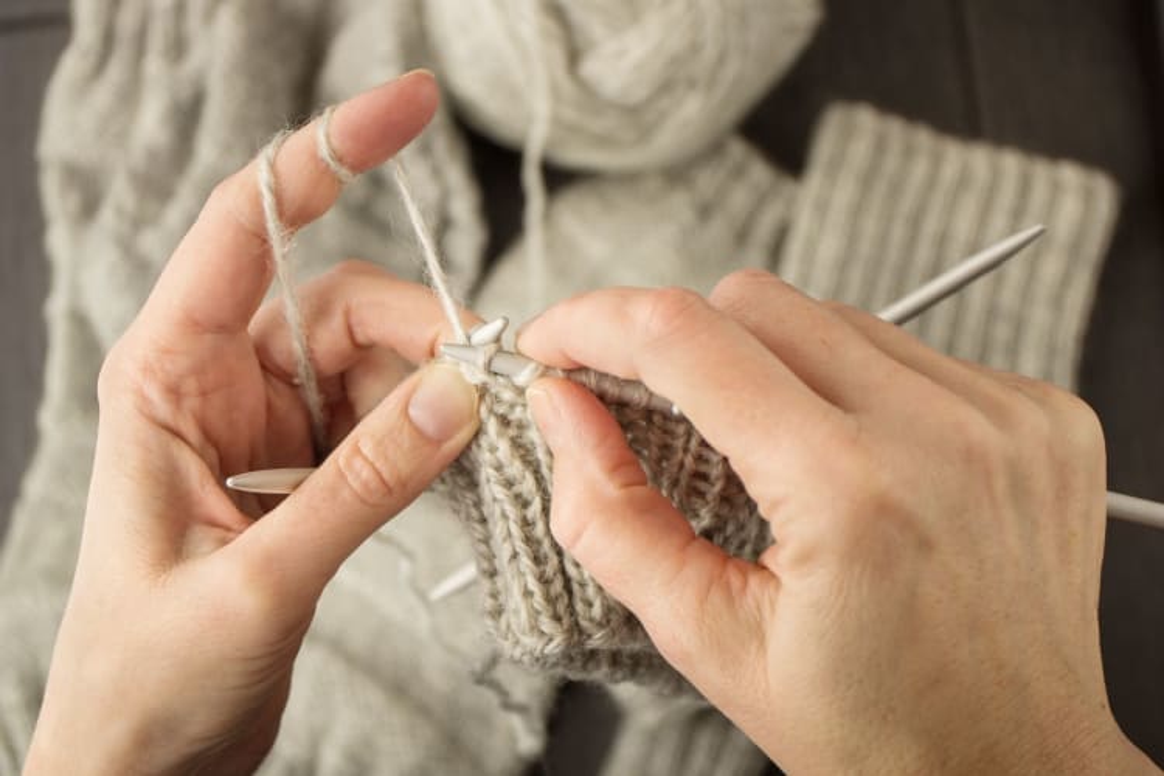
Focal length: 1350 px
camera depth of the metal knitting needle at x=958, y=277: 15 inches.
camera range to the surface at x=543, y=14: 17 inches.
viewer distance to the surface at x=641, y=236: 19 inches.
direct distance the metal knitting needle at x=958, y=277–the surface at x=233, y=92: 10 inches.
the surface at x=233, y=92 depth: 19 inches.
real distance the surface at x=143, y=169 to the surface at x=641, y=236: 7 inches.
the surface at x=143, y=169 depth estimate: 19 inches.
